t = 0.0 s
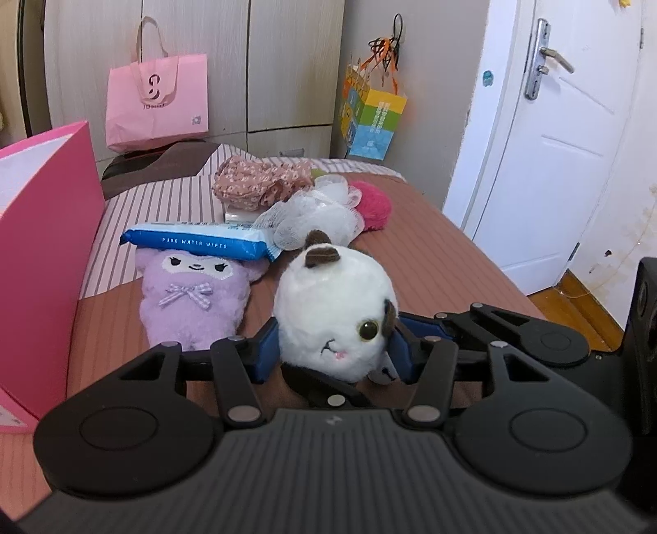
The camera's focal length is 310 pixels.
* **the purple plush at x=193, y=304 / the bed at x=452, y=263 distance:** 0.231 metres
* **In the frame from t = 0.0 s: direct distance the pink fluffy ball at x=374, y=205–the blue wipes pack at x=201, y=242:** 0.160 metres
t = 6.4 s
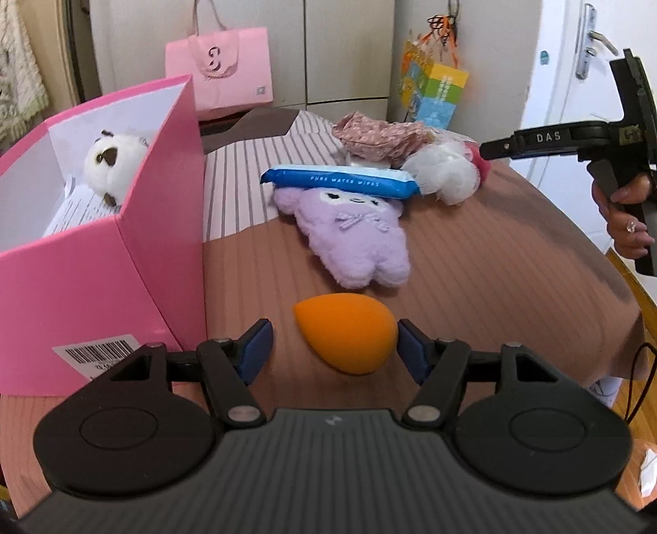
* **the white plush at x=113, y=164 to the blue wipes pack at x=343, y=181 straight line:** 0.203 metres
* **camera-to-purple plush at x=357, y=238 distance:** 0.175 metres
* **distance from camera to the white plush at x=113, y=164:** 0.213 metres
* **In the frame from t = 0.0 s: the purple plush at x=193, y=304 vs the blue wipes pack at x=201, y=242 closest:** the purple plush
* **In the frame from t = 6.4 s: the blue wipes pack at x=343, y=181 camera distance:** 0.226 metres
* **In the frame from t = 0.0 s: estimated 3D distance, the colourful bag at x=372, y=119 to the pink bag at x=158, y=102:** 0.594 metres
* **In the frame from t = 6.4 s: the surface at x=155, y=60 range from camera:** 0.693 metres
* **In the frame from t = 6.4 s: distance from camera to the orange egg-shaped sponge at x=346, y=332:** 0.136 metres
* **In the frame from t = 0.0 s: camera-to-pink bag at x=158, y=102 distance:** 0.685 metres
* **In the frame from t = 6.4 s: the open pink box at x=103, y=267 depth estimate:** 0.078 metres
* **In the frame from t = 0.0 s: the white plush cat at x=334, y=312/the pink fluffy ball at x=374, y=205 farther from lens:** the pink fluffy ball
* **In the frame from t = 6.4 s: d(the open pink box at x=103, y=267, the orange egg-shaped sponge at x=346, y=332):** 0.103 metres
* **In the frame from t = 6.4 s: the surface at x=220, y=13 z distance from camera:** 0.677 metres
